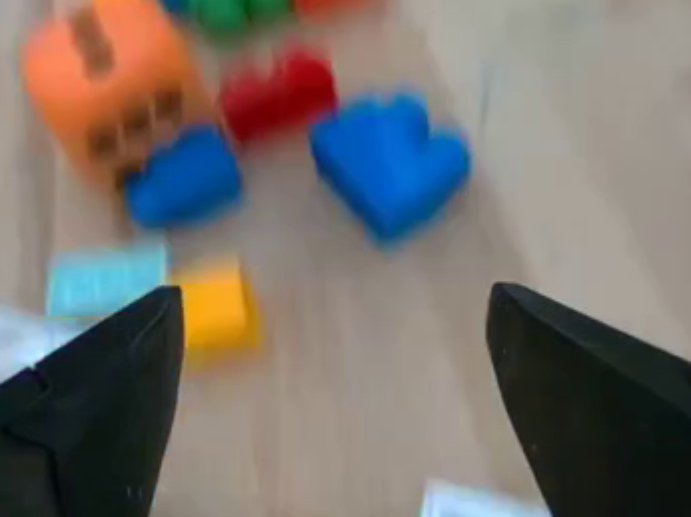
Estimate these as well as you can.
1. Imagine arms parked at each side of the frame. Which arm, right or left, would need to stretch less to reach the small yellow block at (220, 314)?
left
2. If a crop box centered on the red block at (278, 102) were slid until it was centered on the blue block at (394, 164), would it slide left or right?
right
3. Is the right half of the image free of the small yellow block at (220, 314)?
yes
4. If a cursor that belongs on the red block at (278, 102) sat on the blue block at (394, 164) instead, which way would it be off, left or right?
right
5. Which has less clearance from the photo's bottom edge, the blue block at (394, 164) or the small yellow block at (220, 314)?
the small yellow block
